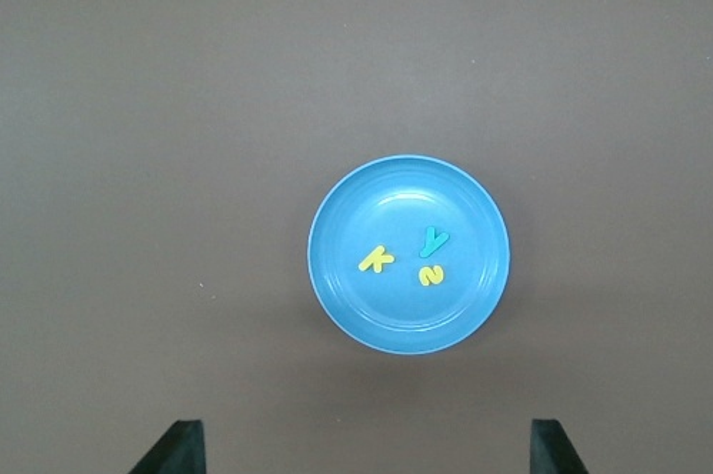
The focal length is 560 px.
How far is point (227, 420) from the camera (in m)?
0.586
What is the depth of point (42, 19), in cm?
55.7
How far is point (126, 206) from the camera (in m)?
0.570
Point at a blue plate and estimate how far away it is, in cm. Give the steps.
Position in the image: (407, 241)
Edges: (307, 254), (509, 254)
Apparent size = 509 - 307 = 202 px
Actual size: about 19.7 cm
Distance from the camera = focal length * actual size / apparent size = 560 * 19.7 / 202 = 54.6 cm
